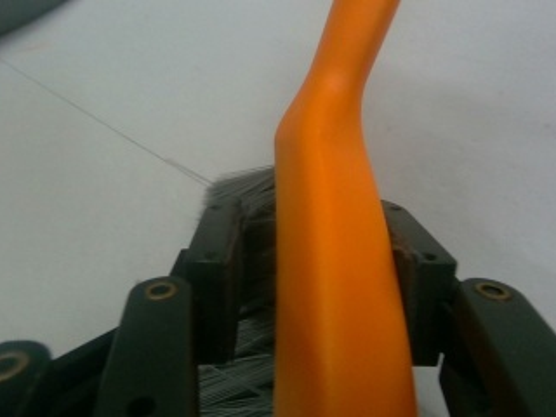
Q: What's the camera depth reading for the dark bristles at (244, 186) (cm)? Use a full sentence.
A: The photo places the dark bristles at (244, 186) at a depth of 15.6 centimetres.
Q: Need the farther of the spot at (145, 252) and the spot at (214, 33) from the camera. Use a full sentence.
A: For the spot at (145, 252) versus the spot at (214, 33), the deeper object is the spot at (214, 33).
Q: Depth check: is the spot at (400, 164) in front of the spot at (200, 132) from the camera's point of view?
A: Yes.
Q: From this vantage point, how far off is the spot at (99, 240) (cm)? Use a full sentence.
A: The photo places the spot at (99, 240) at a depth of 16.0 centimetres.
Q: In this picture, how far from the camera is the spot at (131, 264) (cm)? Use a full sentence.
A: Seen from the camera, the spot at (131, 264) lies at a depth of 15.1 centimetres.
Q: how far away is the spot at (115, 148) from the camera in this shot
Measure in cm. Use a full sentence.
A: The depth at the spot at (115, 148) is 18.6 centimetres.
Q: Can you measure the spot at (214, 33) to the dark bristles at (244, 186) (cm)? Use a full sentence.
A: The estimated distance from the dark bristles at (244, 186) to the spot at (214, 33) is 10.9 centimetres.
